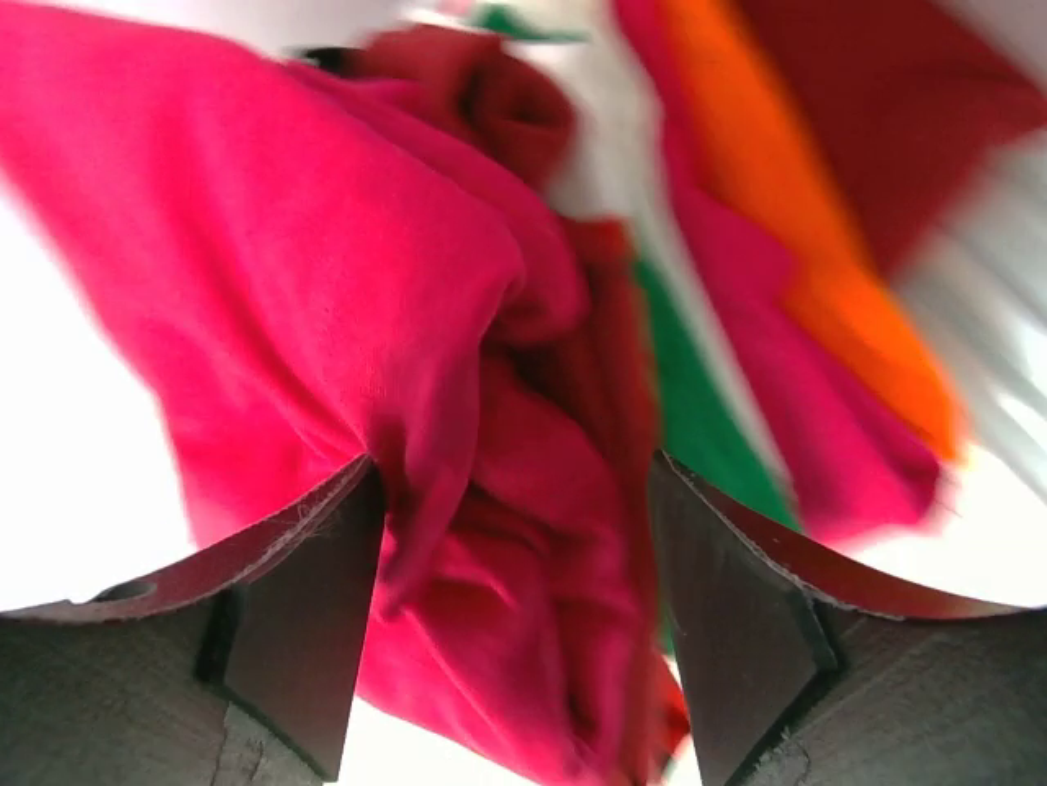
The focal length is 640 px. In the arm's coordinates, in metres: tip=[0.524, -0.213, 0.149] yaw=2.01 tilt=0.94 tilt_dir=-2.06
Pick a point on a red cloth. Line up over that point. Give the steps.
Red cloth: pixel (907, 97)
Going straight down, the gripper lands at: (512, 483)
Offset right in the picture ≈ 0.056 m
Offset up in the picture ≈ 0.101 m
Picture right, in the arm's axes = (cos(yaw), sin(yaw)) = (cos(2.01), sin(2.01)) = (-0.425, 0.905)
Picture up, in the arm's axes = (-sin(yaw), cos(yaw)) = (-0.905, -0.425)
Move = offset right × picture right + offset up × picture up = 0.056 × (-0.425, 0.905) + 0.101 × (-0.905, -0.425) = (-0.115, 0.008) m
Goal = tip + move = (0.524, -0.213) + (-0.115, 0.008) = (0.409, -0.205) m
Distance to move = √((-0.115)² + 0.008²) = 0.115 m
Lined up to begin with (within 0.02 m)? 0.115 ≥ 0.02, so no
